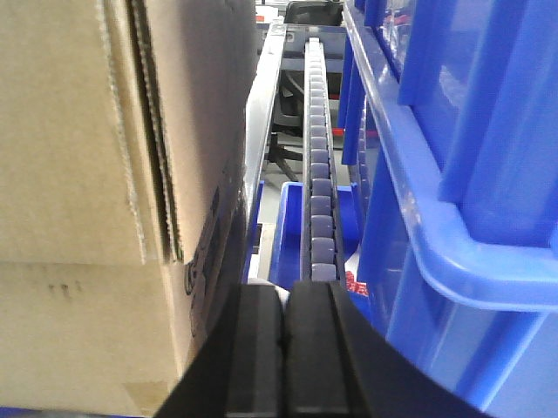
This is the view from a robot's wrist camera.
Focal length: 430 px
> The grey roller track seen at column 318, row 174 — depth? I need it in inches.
Maybe 21.8 inches.
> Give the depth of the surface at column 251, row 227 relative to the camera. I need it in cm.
Maybe 45.1 centimeters.
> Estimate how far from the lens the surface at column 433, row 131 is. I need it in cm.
It's roughly 21.4 centimeters from the lens.
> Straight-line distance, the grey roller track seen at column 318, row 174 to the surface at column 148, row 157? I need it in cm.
I get 41.6 centimeters.
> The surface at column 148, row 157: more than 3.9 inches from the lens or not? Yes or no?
yes
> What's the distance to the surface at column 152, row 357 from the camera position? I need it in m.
About 0.212 meters.
